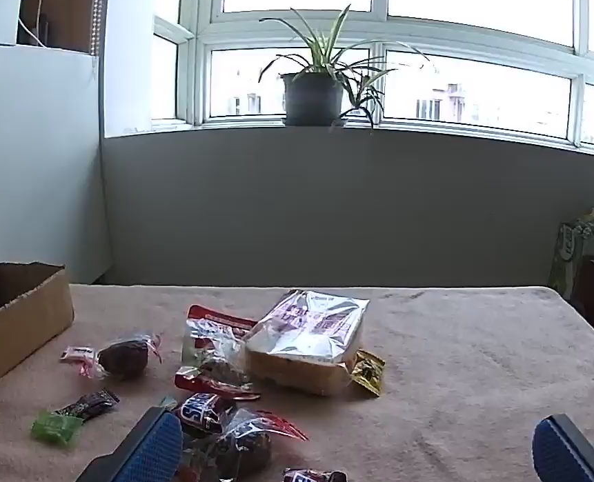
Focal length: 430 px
Prompt: Is the surface at (544, 280) farther from the camera than the surface at (249, 94), or is it the other way around?
Response: Looks like the surface at (249, 94).

Prompt: Looking at this photo, what's the depth of the surface at (84, 11)?
Response: Roughly 79.3 centimeters from the viewpoint.

Prompt: Give me the range from the camera to the surface at (317, 454).
Response: I'd estimate 24.9 centimeters.

Prompt: Identify the one closer to the camera: the surface at (528, 307) or the surface at (356, 169).
Response: The surface at (528, 307), I think.

